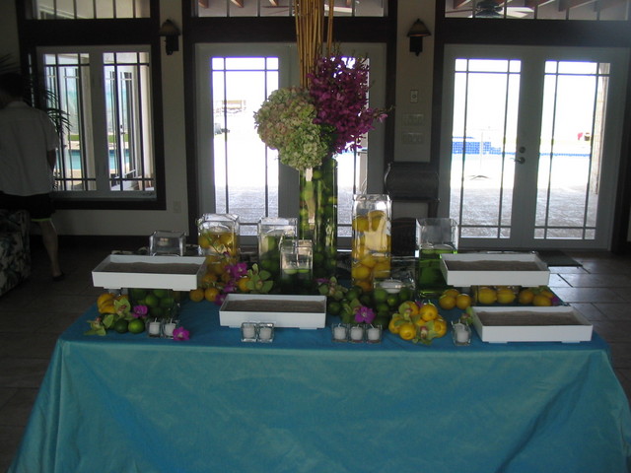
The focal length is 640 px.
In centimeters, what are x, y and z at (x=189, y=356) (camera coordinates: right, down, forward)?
(-38, 36, 196)

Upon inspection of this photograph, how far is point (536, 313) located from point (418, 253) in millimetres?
552

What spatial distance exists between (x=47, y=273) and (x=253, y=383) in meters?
4.03

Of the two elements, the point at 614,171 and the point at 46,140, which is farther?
the point at 614,171

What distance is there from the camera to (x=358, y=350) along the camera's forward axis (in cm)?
194

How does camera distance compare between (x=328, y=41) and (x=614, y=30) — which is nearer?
(x=328, y=41)

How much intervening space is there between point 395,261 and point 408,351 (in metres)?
0.76

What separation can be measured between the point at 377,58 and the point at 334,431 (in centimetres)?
464

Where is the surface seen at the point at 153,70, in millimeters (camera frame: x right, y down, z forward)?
(-1516, -1552, 6023)

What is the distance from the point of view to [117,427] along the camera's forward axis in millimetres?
1997

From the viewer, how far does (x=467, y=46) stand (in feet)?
19.7

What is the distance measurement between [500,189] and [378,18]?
79.2 inches

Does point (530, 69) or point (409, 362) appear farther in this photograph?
point (530, 69)

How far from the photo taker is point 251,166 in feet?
20.6

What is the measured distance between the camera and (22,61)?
6055 millimetres

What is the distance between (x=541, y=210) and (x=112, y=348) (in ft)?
17.4

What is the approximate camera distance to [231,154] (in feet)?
20.6

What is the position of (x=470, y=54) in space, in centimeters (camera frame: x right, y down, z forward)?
(145, -170, 603)

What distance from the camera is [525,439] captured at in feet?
6.48

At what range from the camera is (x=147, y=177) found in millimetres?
6422

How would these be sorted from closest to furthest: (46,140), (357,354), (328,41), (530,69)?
1. (357,354)
2. (328,41)
3. (46,140)
4. (530,69)

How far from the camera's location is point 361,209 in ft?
7.93

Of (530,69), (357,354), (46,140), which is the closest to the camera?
(357,354)
